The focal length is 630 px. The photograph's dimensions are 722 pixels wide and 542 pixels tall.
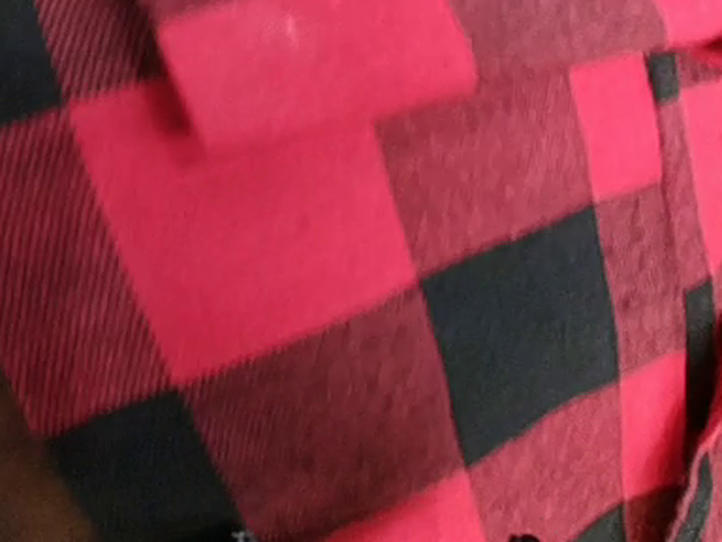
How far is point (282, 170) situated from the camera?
8.3 cm

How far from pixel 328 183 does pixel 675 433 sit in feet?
0.35

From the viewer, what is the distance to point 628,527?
0.14 m

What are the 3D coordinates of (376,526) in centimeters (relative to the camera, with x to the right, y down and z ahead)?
(0.3, 4.4, 10.4)

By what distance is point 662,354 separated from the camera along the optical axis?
0.412 ft

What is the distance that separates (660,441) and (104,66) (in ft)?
0.45

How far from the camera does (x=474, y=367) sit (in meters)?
0.10

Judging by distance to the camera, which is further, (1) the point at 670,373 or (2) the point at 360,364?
(1) the point at 670,373

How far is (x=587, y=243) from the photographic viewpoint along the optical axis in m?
0.11

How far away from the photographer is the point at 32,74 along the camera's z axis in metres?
0.07

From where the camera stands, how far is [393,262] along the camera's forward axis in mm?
94

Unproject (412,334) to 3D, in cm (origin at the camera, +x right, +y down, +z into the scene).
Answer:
(0.8, 1.0, 9.8)

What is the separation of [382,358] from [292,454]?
0.80 inches

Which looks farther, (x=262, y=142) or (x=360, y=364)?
(x=360, y=364)

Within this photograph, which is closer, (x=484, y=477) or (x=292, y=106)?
(x=292, y=106)

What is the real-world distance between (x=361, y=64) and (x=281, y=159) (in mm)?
18

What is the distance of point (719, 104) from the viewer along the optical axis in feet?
0.39

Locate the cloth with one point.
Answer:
[378, 239]
